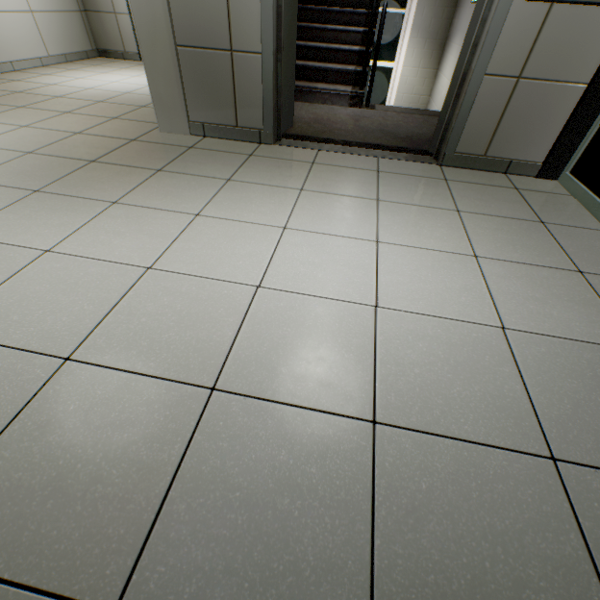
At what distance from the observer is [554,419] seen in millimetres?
952

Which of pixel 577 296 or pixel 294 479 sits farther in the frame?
pixel 577 296

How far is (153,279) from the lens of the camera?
131 cm

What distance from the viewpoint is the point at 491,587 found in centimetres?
66

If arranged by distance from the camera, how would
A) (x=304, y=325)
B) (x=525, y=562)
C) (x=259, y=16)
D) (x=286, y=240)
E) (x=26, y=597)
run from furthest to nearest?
(x=259, y=16) → (x=286, y=240) → (x=304, y=325) → (x=525, y=562) → (x=26, y=597)

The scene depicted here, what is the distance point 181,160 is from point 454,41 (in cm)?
650

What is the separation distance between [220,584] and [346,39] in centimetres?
536

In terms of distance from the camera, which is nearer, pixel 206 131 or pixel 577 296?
pixel 577 296

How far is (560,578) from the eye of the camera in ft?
2.23

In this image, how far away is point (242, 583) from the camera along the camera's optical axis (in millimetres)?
642

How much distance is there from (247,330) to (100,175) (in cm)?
170

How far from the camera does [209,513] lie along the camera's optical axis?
2.38ft

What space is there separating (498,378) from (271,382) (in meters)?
0.77

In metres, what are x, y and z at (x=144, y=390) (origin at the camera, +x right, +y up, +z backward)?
(-0.48, -0.28, -0.94)

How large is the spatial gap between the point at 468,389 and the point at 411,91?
8.35 m

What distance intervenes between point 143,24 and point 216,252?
2.05 meters

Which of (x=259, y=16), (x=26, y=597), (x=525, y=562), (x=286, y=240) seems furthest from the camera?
(x=259, y=16)

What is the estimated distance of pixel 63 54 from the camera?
16.1 ft

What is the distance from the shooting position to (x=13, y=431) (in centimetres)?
83

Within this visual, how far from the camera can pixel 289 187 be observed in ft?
6.75

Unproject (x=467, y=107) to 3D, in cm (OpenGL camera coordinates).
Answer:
(120, 138, -221)

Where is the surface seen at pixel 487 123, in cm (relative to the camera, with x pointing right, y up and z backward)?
(138, 130, -227)
